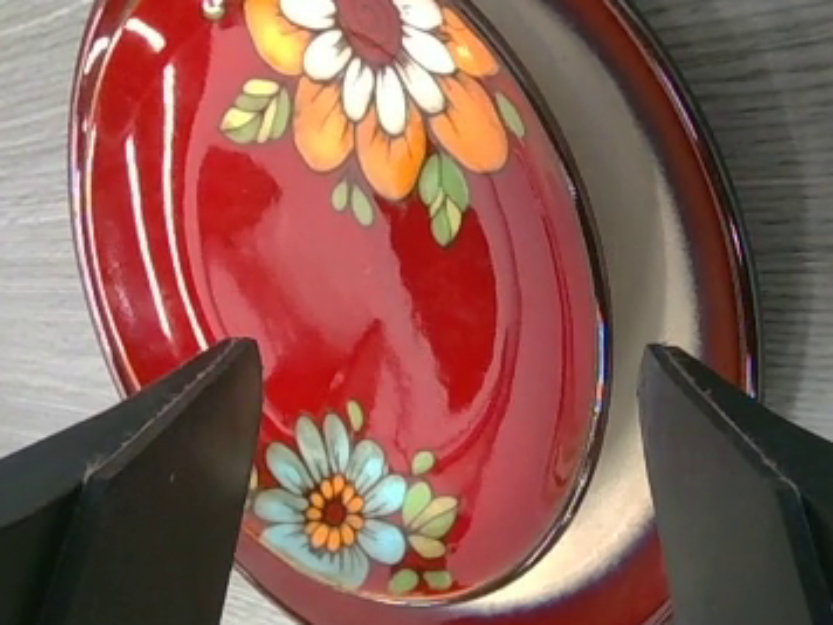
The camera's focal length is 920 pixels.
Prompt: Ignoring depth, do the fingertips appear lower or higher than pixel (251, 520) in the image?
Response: higher

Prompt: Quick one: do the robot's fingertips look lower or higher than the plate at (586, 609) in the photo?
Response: higher

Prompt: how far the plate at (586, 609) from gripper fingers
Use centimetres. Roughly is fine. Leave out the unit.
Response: 8

